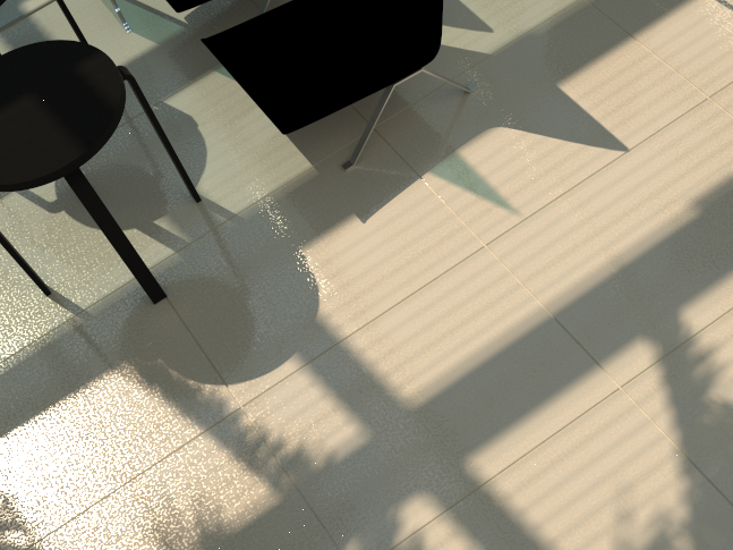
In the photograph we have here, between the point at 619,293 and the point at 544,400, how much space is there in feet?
1.72

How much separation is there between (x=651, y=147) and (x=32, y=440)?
2689 mm

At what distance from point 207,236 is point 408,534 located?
5.30 feet

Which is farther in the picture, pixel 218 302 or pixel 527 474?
pixel 218 302

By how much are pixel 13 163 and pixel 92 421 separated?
0.98 meters

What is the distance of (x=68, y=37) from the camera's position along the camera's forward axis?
5.16m

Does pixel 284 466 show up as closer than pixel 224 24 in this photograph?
Yes

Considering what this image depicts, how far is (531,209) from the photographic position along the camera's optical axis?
397 centimetres

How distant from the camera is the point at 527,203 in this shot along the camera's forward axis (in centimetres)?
399

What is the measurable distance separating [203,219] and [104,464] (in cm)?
115

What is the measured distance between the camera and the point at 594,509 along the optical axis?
3.19 metres

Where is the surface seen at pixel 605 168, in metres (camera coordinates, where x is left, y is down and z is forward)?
(-0.96, -0.42, 4.01)

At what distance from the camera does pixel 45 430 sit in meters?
3.84

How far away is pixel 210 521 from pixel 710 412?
5.89 feet

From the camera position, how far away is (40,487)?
3693 millimetres

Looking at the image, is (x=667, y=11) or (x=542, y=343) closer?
(x=542, y=343)

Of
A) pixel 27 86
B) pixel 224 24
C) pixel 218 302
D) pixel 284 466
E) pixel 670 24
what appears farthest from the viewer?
pixel 224 24

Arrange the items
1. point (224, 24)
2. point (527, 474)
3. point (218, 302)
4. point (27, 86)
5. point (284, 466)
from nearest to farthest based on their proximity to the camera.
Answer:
point (527, 474)
point (284, 466)
point (27, 86)
point (218, 302)
point (224, 24)

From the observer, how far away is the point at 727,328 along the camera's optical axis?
3477 millimetres

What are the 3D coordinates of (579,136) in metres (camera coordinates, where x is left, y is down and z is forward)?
(-0.88, -0.56, 4.13)

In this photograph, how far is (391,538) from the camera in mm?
3280

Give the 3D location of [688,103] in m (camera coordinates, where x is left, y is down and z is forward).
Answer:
(-1.32, -0.69, 4.11)

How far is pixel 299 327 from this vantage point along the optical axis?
3869 mm
